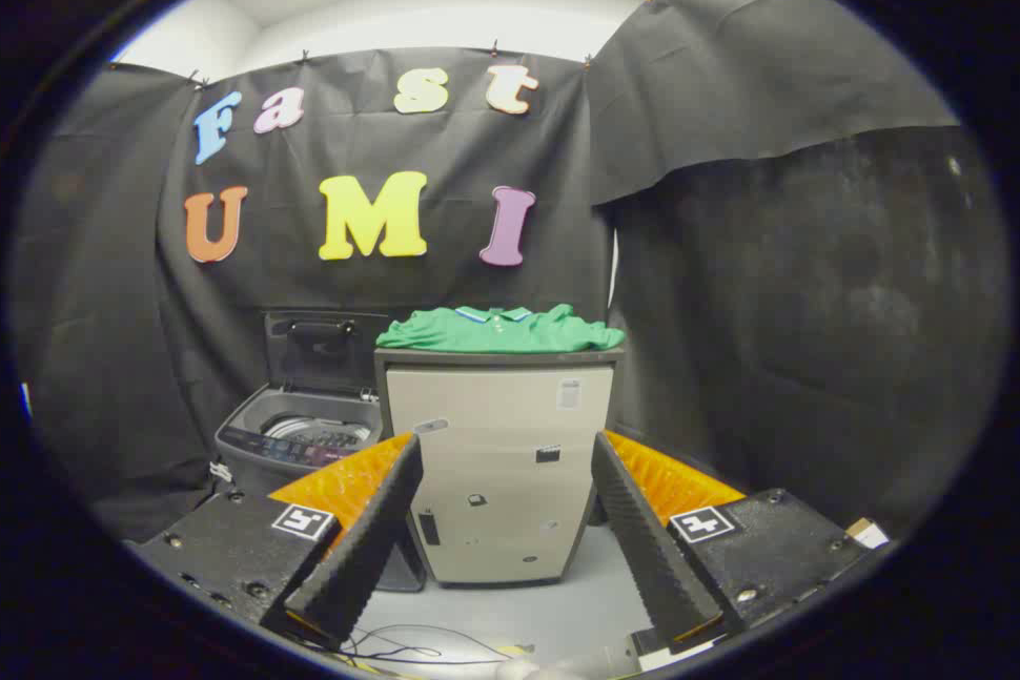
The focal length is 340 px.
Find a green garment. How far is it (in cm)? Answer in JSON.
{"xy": [470, 331], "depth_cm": 59.1}
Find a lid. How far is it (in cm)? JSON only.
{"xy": [321, 342], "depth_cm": 72.1}
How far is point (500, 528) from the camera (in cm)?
56.6
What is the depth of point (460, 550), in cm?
56.4
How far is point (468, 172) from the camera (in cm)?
102.1
